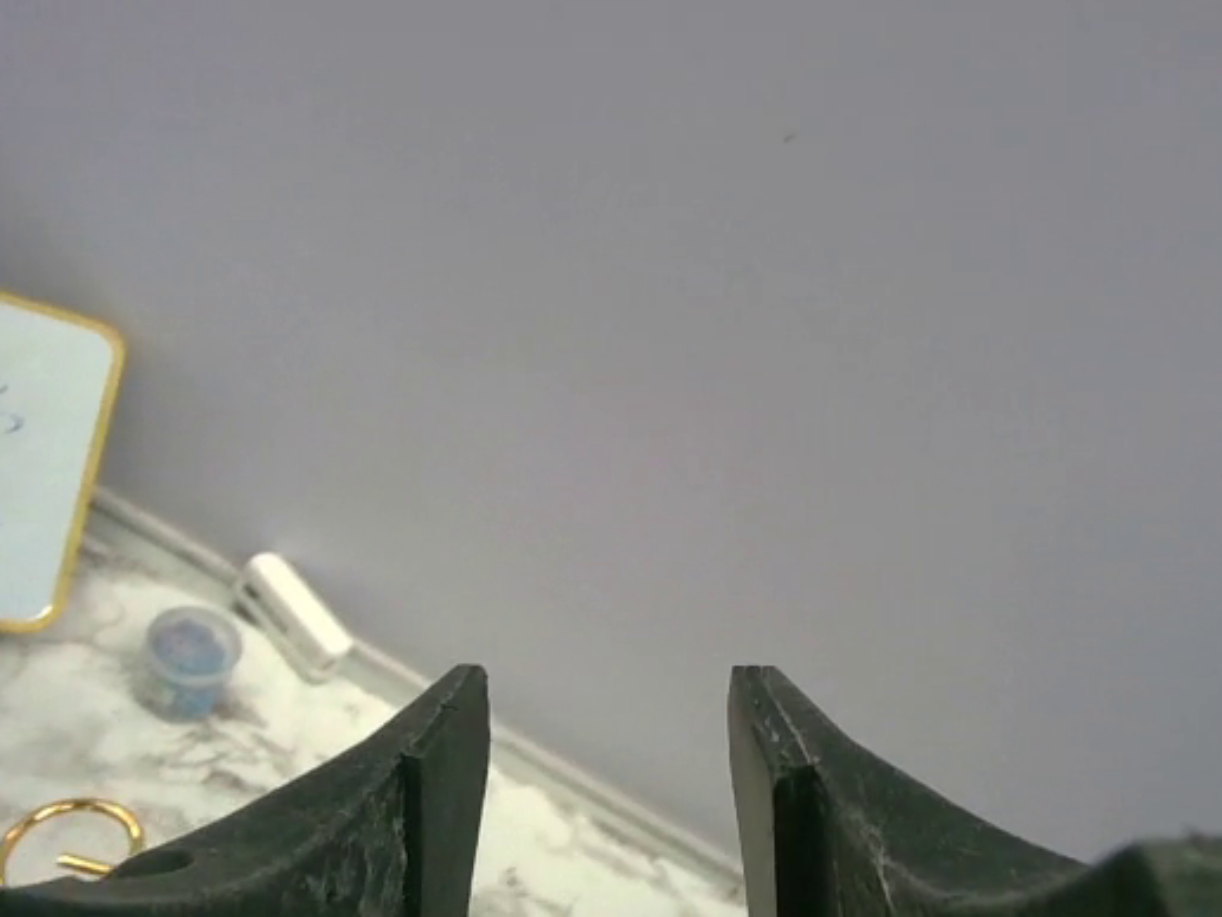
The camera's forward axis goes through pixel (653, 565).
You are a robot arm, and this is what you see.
What is the position of the small jar expressed in the camera frame? Axes: x right, y down, z forward. Answer in millimetres.
=> [-306, 53, 616]
